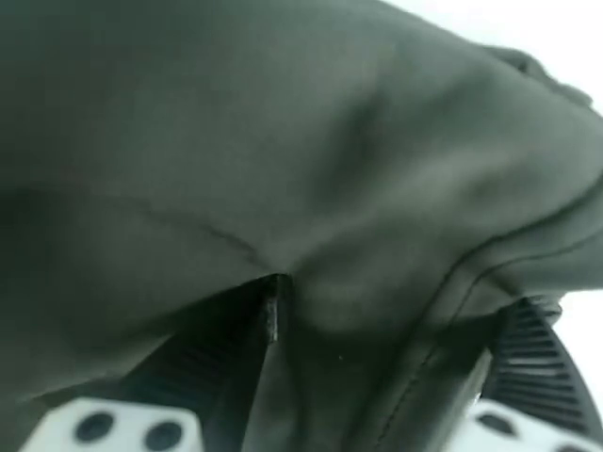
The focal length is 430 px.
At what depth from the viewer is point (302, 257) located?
0.373 ft

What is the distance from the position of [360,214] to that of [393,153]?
17 millimetres

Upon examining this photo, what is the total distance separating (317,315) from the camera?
0.12 m

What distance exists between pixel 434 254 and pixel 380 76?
47mm

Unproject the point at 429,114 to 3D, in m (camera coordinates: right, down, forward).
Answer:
(0.031, -0.025, 0.100)

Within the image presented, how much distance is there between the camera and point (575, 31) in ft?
0.32

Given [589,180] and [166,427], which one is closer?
[166,427]

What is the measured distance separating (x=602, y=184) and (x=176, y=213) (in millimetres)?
105

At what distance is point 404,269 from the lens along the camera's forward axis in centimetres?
11.3

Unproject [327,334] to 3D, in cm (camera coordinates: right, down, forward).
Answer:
(0.9, 3.2, 12.0)

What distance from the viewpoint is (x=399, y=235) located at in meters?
0.11

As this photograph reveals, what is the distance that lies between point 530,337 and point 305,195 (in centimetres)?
6.1

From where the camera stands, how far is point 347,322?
0.390ft

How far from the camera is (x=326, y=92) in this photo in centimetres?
10.0

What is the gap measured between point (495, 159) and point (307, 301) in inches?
2.35

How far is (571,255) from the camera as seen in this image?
10.8 cm

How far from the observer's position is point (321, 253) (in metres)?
0.11

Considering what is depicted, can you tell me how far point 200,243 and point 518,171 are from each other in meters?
0.08

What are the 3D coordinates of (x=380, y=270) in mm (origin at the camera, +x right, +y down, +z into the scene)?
(22, 14, 114)

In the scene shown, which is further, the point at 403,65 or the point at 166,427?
the point at 403,65

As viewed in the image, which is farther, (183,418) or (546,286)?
(546,286)
